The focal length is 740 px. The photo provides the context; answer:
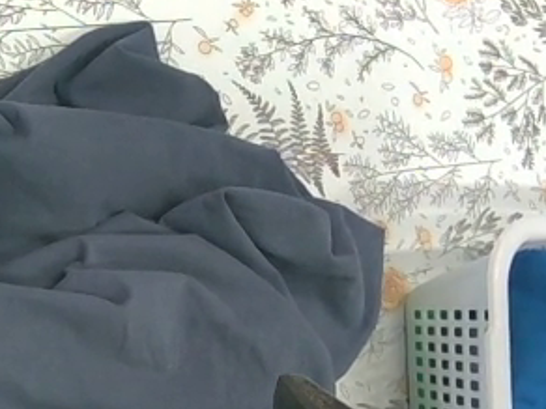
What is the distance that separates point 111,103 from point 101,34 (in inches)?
1.54

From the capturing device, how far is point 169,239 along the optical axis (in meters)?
0.35

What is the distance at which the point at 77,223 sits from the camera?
0.34 meters

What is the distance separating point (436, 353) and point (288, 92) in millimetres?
193

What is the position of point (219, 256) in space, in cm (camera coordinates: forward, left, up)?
(36.7, 2.7, -2.6)

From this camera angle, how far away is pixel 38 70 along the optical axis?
14.74 inches

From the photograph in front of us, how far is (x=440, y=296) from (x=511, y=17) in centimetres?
25.9

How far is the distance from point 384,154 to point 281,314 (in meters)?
0.20

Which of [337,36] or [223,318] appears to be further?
[337,36]

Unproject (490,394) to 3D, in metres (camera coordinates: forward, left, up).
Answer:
(0.424, -0.119, -0.106)

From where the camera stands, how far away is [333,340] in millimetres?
421

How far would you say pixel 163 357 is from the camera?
343 mm

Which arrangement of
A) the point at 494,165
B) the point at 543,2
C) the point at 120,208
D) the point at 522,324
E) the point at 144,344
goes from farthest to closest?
the point at 543,2, the point at 494,165, the point at 522,324, the point at 120,208, the point at 144,344

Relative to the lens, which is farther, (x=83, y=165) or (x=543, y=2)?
(x=543, y=2)

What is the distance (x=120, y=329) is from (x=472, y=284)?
0.23 meters

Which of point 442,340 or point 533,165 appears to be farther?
point 533,165

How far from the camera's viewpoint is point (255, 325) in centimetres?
36.8

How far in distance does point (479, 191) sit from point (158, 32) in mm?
282

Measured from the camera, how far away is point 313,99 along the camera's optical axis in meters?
0.50

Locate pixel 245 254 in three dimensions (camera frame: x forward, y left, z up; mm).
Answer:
(378, 14, -26)

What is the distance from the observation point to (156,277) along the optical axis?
1.099ft

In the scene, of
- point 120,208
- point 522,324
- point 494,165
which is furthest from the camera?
point 494,165

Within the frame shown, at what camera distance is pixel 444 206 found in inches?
22.27
